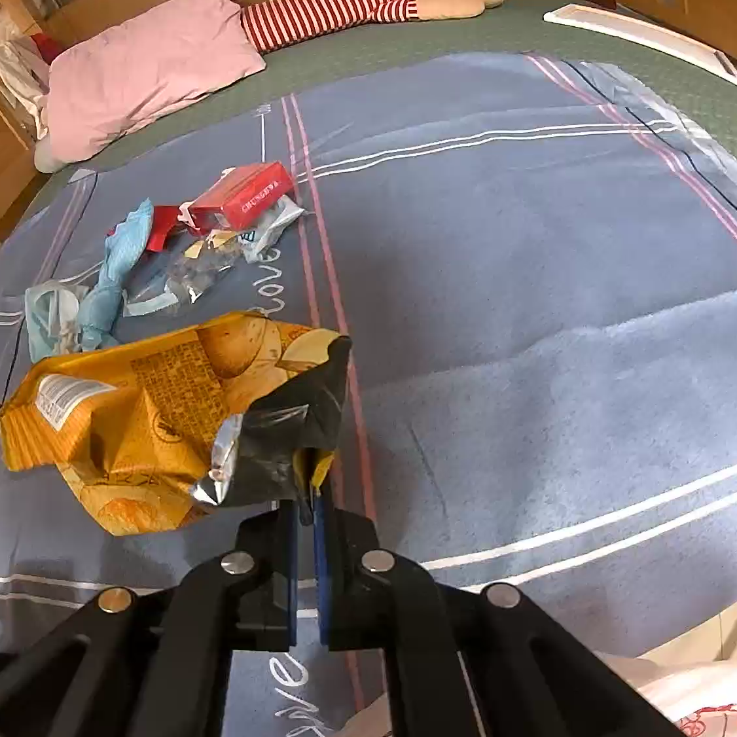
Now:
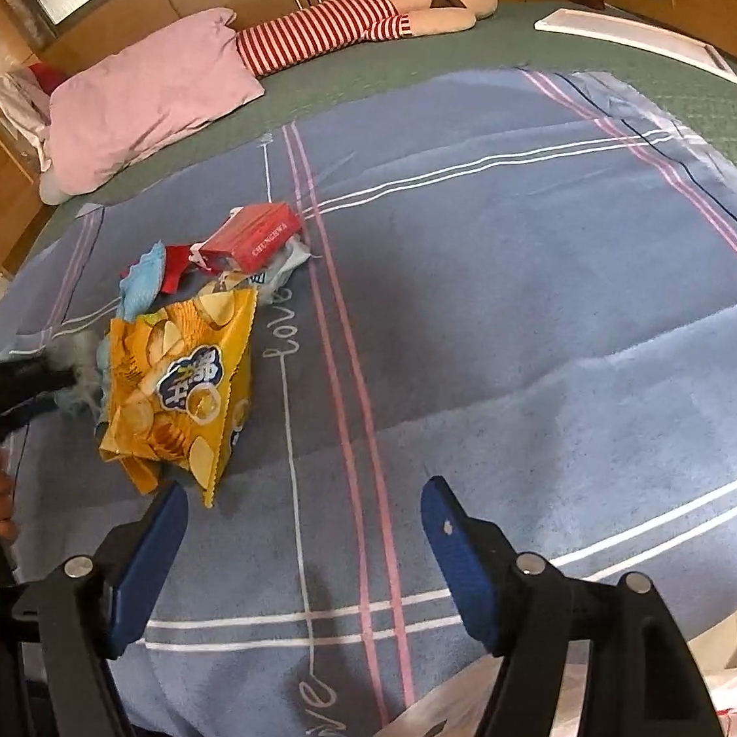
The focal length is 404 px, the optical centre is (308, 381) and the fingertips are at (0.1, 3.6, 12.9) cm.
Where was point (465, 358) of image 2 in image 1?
[455, 321]
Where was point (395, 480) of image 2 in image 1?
[377, 442]
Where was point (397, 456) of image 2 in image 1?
[380, 417]
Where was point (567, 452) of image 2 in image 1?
[560, 423]
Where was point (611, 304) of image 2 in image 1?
[608, 279]
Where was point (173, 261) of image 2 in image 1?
[160, 220]
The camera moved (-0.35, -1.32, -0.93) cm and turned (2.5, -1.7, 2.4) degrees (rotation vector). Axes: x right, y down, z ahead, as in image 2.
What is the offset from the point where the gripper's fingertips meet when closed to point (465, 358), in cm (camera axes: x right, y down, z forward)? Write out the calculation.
In image 1: (455, 321)
Lens distortion: too large to triangulate
Depth by eye ≈ 20.8 cm
Right of the camera ≈ 8.5 cm
Down from the camera ≈ -1.3 cm
Offset = (right, down, depth) - fingertips = (8.5, -1.3, 20.8) - (0.1, 3.6, 12.9) = (8.4, -4.9, 7.9) cm
Between the fingers? no
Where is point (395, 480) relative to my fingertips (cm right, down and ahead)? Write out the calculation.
In image 1: (377, 442)
Lens distortion: too large to triangulate
Depth by eye ≈ 18.7 cm
Right of the camera ≈ 4.2 cm
Down from the camera ≈ 4.7 cm
Offset = (right, down, depth) - fingertips = (4.2, 4.7, 18.7) - (0.1, 3.6, 12.9) = (4.1, 1.1, 5.8) cm
Between the fingers? no
